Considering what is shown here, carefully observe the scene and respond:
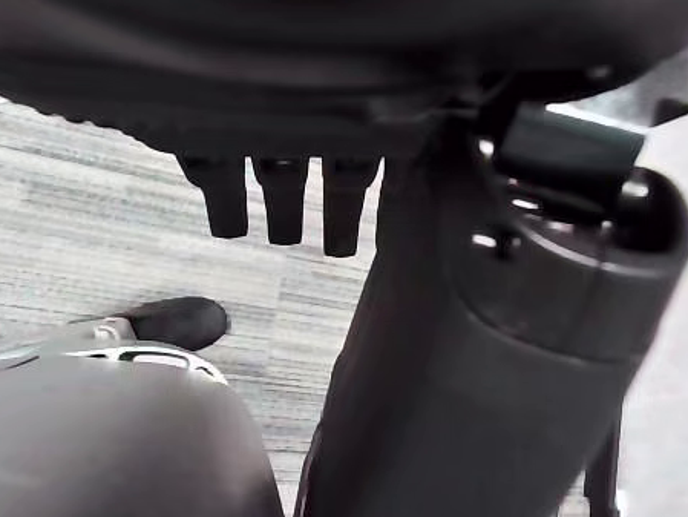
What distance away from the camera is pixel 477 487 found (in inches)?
2.61

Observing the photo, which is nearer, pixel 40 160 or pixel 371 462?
pixel 371 462

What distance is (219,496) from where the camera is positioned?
106 mm

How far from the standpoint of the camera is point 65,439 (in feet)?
0.36

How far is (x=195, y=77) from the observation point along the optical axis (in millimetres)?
51

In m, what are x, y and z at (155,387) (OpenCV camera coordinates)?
(-0.056, 0.038, 0.138)

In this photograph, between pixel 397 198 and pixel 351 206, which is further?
pixel 351 206

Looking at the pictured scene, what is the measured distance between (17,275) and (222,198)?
0.52m

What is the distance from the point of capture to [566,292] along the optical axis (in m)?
0.05

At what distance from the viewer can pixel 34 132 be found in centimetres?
53.8

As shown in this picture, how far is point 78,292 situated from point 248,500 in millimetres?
522

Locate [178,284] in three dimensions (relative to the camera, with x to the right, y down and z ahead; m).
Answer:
(-0.207, 0.032, 0.574)

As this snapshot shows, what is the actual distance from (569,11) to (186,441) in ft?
0.39

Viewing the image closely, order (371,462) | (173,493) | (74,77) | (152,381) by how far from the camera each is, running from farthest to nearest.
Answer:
1. (152,381)
2. (173,493)
3. (371,462)
4. (74,77)

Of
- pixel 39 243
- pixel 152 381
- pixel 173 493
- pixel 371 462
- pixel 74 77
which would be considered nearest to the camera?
pixel 74 77

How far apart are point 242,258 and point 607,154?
57.0 cm

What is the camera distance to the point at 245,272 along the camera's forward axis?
59.9 cm

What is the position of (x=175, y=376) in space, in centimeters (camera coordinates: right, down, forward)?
(-5.5, 3.8, 15.0)

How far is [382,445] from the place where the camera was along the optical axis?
7.1 centimetres

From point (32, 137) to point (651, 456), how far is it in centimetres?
93.7

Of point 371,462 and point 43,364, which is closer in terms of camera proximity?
point 371,462

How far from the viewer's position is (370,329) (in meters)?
0.07

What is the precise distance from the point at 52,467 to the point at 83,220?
520 mm
